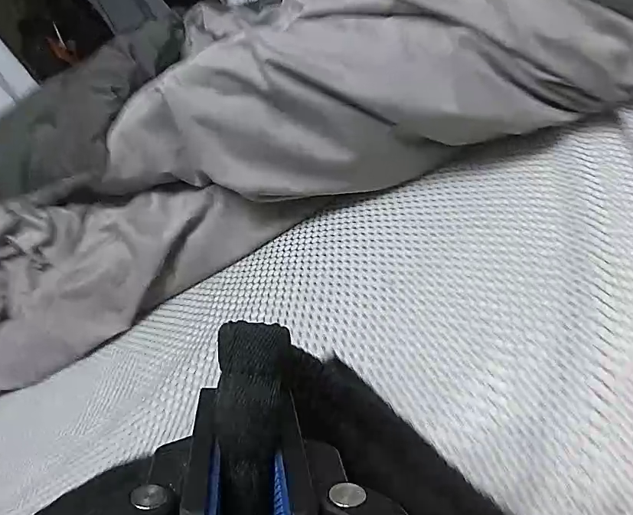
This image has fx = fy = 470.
Q: Depth to the point at (439, 294), please.
A: 34.2 centimeters
Q: Check whether the distance from the camera to the point at (388, 20) exceeds 30 centimeters.
A: yes
Q: Compare the depth of the point at (569, 140) and the point at (446, 437); which is closer to the camera?
A: the point at (446, 437)
Q: I'd like the distance from the camera to the point at (394, 69).
A: 38.6 centimeters
Q: What's the depth to the point at (201, 171)?
A: 48.6 centimeters
Q: Find the distance between the point at (313, 323) and the camera.
A: 38.4 centimeters
